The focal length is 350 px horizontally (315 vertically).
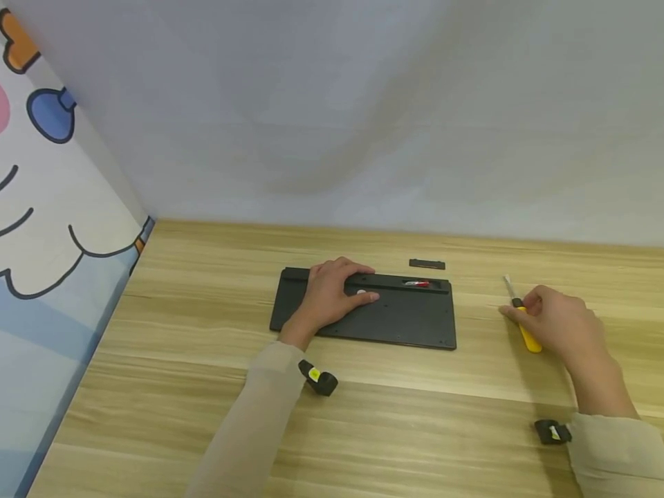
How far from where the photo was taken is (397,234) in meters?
0.656

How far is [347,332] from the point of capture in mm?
548

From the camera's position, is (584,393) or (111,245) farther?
(111,245)

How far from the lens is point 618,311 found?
1.858 ft

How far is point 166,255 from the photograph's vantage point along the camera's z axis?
0.636 meters

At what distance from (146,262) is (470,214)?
1.938ft

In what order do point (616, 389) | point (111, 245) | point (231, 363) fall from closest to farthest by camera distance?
1. point (616, 389)
2. point (231, 363)
3. point (111, 245)

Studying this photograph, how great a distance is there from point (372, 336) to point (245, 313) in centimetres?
21.0

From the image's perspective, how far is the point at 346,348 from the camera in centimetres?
53.9

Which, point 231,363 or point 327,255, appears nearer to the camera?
point 231,363

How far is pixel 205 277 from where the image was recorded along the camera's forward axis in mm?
610

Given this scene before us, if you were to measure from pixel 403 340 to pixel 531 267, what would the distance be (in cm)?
26.6

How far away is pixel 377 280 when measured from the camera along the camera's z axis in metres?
0.590

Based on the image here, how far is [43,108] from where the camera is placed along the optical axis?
433 millimetres

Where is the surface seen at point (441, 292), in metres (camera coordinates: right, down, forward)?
(0.173, 0.077, 0.577)

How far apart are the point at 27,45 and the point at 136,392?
0.530 meters

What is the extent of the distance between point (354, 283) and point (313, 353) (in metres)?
0.141

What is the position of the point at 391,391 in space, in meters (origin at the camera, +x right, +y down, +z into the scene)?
(0.083, 0.225, 0.509)

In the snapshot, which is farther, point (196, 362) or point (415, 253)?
point (415, 253)

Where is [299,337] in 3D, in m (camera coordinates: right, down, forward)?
(-0.045, 0.133, 0.474)

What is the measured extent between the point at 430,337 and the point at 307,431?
23.1 cm

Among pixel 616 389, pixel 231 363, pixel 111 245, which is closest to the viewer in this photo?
pixel 616 389

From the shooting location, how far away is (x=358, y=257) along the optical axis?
2.072ft
